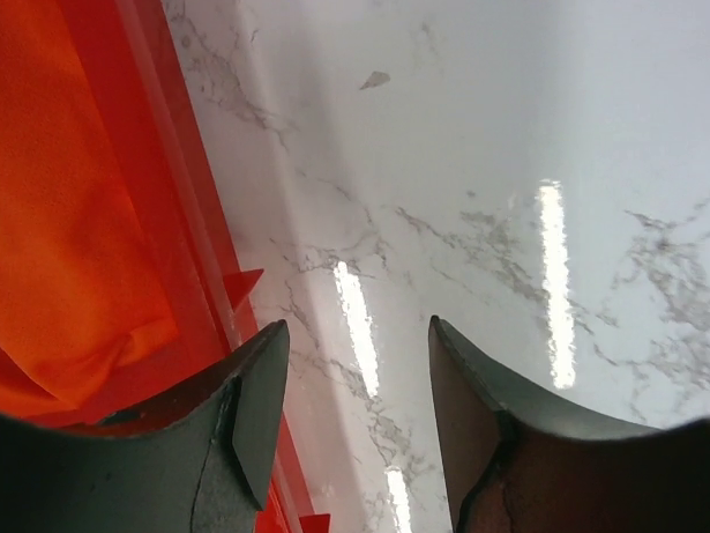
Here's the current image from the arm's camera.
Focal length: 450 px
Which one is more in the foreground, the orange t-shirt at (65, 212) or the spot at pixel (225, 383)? The spot at pixel (225, 383)
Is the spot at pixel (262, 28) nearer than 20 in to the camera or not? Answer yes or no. Yes
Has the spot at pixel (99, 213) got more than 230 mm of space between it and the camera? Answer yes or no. No
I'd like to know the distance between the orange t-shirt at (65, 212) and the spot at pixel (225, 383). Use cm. 11.3 cm
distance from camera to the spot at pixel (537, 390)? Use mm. 89 mm
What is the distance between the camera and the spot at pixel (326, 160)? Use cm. 19.5 cm
